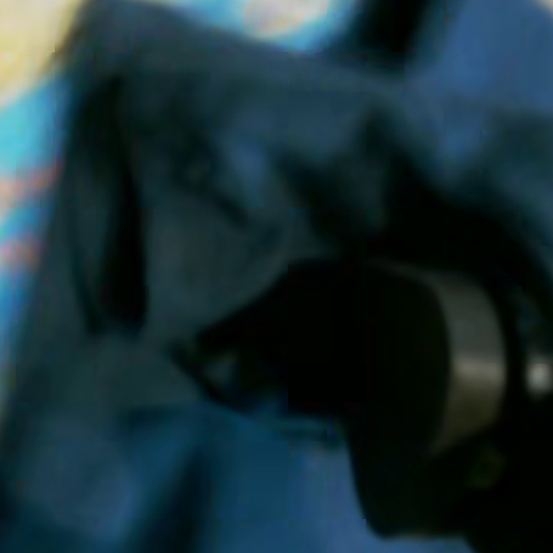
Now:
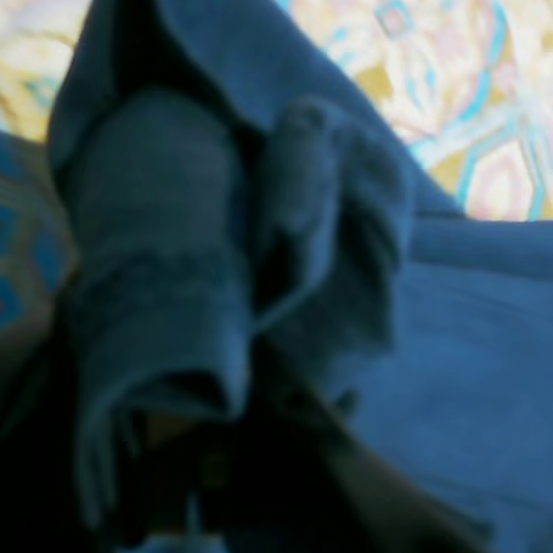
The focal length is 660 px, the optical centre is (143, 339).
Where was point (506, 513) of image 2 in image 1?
hidden
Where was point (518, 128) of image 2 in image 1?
out of view
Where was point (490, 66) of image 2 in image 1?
out of view
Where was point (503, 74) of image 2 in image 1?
out of view
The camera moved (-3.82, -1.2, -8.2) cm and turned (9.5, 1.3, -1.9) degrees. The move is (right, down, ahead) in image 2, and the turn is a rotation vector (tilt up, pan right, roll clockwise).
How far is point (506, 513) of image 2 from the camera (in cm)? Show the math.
Same point in image 1: hidden, so can't triangulate
Depth ≈ 21.9 cm
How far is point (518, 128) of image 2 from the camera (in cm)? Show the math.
Same point in image 1: out of view, so can't triangulate
Depth ≈ 23.5 cm
